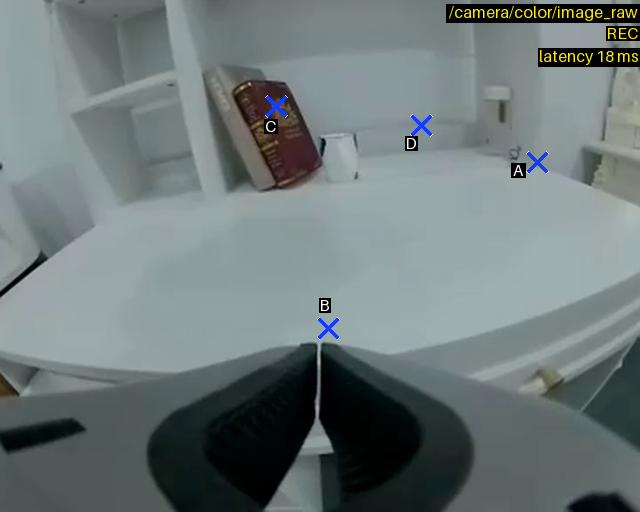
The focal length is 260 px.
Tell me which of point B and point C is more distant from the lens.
point C
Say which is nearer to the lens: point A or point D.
point A
